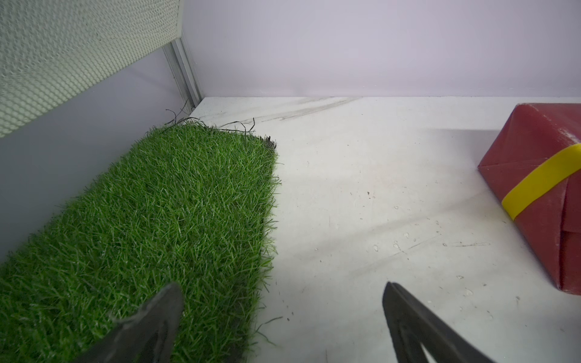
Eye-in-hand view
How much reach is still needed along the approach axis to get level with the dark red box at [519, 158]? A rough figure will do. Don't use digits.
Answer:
eleven centimetres
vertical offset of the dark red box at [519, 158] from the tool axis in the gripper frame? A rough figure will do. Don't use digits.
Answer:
up two centimetres
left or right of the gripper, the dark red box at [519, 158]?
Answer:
right
